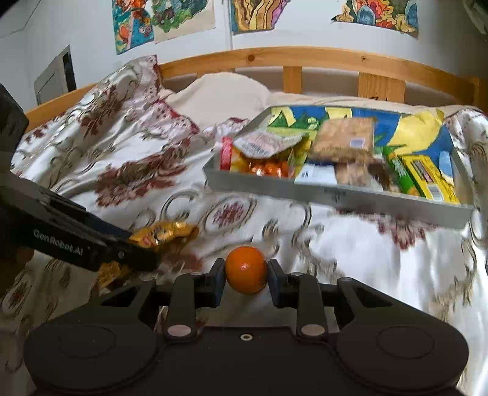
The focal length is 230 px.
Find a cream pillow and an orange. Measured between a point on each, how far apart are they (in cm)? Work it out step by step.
Cream pillow: at (220, 91), depth ≈ 50.2 cm
Orange: at (246, 267), depth ≈ 13.3 cm
Offset across the image ≈ 33.1 cm
Depth offset = 50.2 - 13.3 = 36.9 cm
Distance = √(offset across the image² + depth offset²) = √(33.1² + 36.9²) = 49.6 cm
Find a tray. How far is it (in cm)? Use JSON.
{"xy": [336, 194], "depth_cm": 23.1}
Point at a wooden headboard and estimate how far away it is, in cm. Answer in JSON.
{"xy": [304, 58], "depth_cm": 45.2}
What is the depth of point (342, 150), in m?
0.234
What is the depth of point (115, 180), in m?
0.321
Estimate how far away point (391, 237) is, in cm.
18.0
